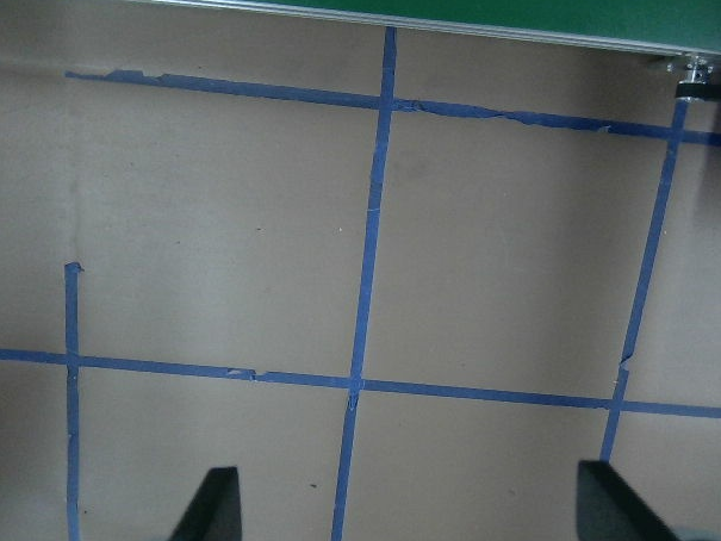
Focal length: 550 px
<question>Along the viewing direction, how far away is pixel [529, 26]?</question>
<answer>It's about 360 mm away.</answer>
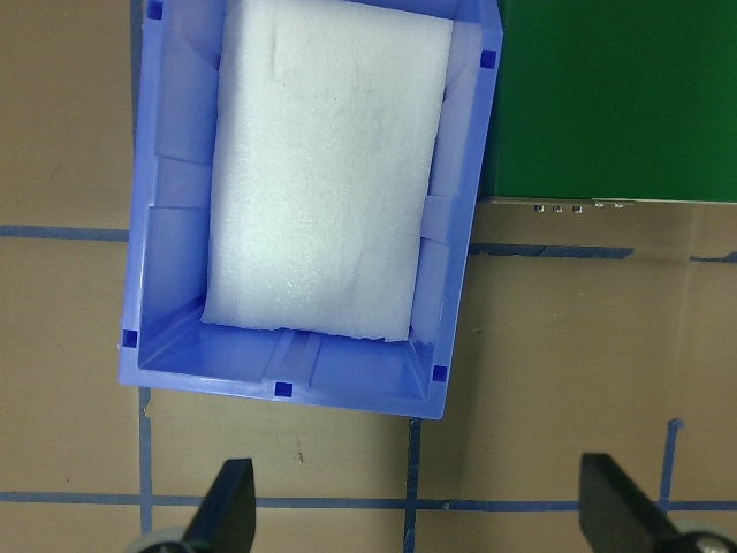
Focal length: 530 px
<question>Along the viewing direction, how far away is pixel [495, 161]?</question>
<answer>It's about 382 mm away.</answer>
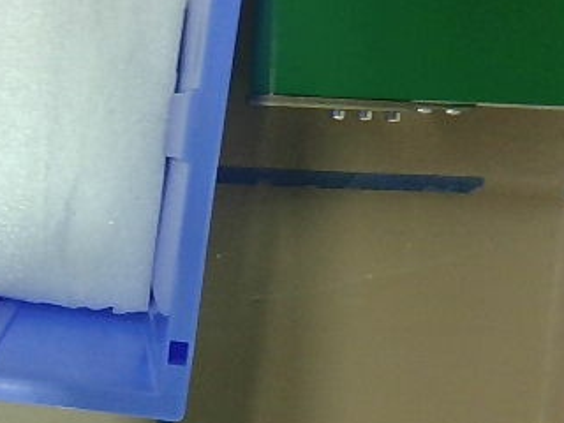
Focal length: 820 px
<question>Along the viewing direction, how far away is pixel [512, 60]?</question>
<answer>It's about 425 mm away.</answer>
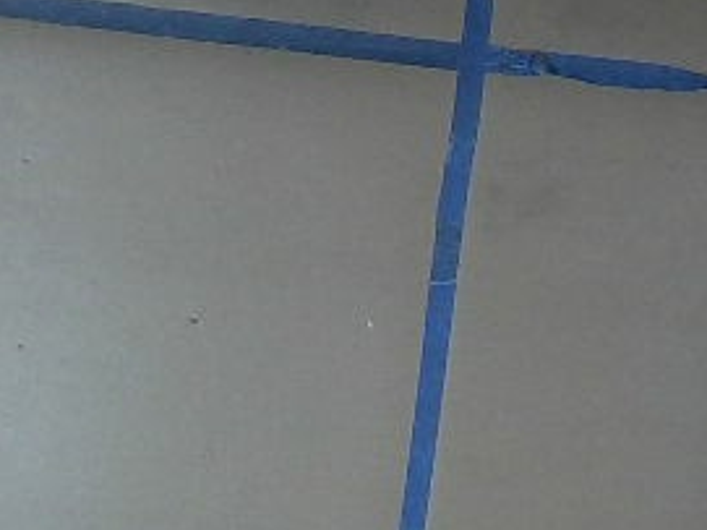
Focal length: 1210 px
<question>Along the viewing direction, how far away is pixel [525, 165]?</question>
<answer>It's about 458 mm away.</answer>
